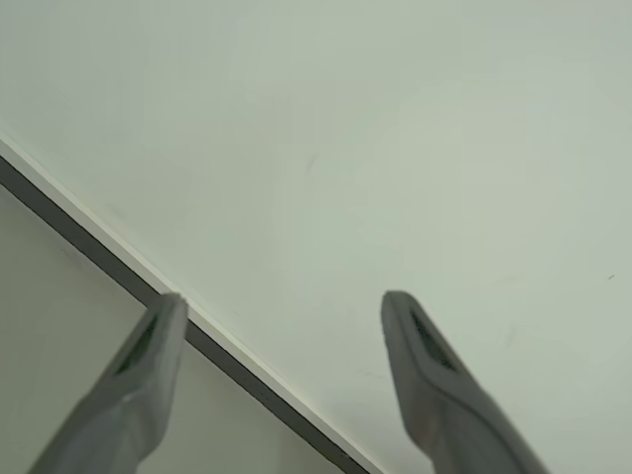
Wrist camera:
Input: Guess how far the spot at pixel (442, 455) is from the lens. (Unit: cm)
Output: 7.6 cm from the camera.
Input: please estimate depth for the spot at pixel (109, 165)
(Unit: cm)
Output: I'd estimate 68.0 cm.
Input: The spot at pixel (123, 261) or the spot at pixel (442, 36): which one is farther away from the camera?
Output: the spot at pixel (123, 261)
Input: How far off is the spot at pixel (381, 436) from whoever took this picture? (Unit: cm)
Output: 92.9 cm from the camera.
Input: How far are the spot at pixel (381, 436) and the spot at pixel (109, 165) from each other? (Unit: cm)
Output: About 69.5 cm, straight-line.
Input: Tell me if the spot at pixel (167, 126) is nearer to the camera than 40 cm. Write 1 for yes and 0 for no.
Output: 0
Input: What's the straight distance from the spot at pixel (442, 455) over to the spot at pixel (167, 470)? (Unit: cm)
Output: Straight line: 67.2 cm.
